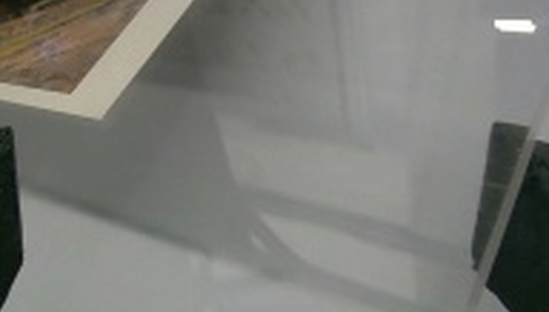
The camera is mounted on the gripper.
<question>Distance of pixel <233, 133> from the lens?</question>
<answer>17.1 cm.</answer>
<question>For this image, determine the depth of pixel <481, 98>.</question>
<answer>13.6 cm.</answer>
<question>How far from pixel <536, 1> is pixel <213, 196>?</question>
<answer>9.1 cm.</answer>
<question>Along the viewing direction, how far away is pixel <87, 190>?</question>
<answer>18.2 cm.</answer>
